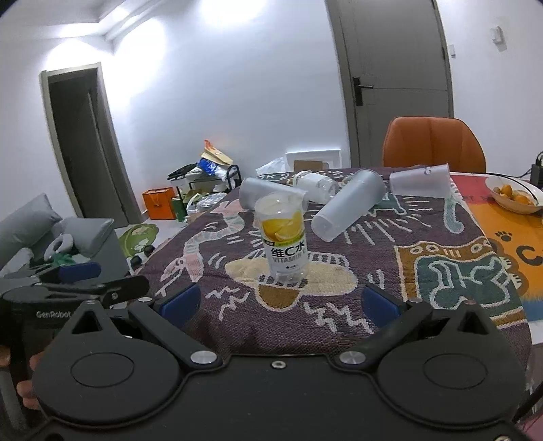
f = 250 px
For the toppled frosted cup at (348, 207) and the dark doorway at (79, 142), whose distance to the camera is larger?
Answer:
the dark doorway
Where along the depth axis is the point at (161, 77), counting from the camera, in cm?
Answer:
200.1cm
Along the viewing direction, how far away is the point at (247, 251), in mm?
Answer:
470mm
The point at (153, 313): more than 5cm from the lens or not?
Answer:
yes
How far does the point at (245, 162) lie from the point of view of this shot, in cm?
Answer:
221.7cm
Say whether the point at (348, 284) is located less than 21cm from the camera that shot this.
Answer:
no
